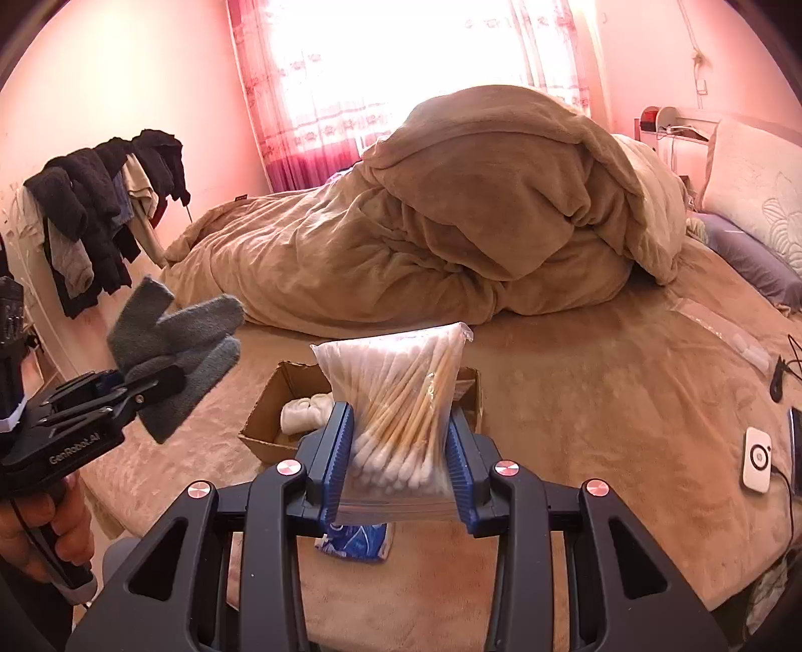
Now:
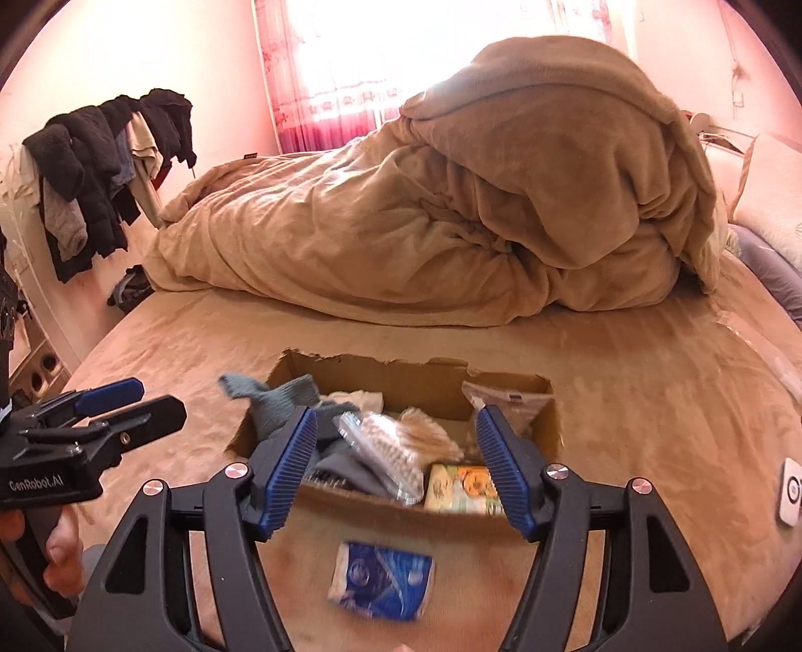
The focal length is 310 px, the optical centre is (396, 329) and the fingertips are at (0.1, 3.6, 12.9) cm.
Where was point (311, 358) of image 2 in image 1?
[300, 367]
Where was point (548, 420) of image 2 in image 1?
[472, 399]
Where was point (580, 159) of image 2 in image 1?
[493, 191]
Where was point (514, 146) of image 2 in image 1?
[440, 190]
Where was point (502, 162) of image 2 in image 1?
[433, 203]
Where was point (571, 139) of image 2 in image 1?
[482, 177]
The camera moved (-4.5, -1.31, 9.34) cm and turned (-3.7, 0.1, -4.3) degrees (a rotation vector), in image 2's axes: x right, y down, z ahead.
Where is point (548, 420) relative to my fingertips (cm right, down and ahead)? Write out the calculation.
Match in image 1: (472, 399)
Lens distortion: too large to triangulate
Depth ≈ 22.0 cm
Right of the camera ≈ 12.2 cm
Down from the camera ≈ 7.3 cm
From the fingertips = (right, down, depth) − fingertips = (12.2, 7.3, 22.0) − (0.1, 3.6, 12.9) = (12.1, 3.7, 9.1) cm
Between the fingers? no
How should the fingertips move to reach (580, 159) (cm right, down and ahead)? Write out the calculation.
Match in image 1: (493, 191)
Lens distortion: too large to triangulate
Depth ≈ 21.4 cm
Right of the camera ≈ 16.7 cm
Down from the camera ≈ -15.4 cm
From the fingertips = (right, down, depth) − fingertips = (16.7, -15.4, 21.4) − (0.1, 3.6, 12.9) = (16.6, -19.0, 8.5) cm
Between the fingers? no
